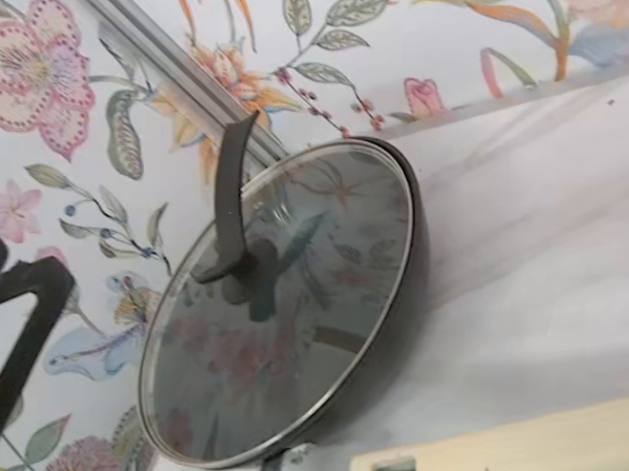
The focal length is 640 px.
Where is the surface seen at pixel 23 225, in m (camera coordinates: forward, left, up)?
(0.717, 0.315, 0.012)

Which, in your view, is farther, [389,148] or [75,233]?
[75,233]

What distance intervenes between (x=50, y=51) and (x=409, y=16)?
0.413 metres

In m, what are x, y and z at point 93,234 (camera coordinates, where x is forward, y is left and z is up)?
(0.766, 0.256, 0.003)

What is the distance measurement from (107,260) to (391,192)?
1.284 ft

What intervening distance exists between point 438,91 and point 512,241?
0.241 metres

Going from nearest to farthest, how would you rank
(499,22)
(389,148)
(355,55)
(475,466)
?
(475,466) < (389,148) < (499,22) < (355,55)

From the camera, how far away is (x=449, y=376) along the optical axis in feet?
1.615

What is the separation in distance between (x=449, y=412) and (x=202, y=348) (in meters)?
0.233

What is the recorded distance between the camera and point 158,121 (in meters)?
0.828

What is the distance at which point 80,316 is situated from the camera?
0.749 m

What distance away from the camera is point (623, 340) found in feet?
1.336

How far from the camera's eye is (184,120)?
0.853 m

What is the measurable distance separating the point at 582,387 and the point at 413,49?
386 mm

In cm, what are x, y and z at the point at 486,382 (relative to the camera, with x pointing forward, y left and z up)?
(46.5, -12.7, -9.9)

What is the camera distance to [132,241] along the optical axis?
79.5 cm

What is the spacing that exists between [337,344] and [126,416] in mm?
391

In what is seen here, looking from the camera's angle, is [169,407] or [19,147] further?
[19,147]

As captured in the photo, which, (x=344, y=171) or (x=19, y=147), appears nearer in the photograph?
(x=344, y=171)

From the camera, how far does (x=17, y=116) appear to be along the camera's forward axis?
72.1 centimetres

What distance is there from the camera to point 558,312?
45.3 centimetres

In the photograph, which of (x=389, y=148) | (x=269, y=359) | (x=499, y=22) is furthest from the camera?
(x=499, y=22)

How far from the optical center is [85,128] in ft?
2.514
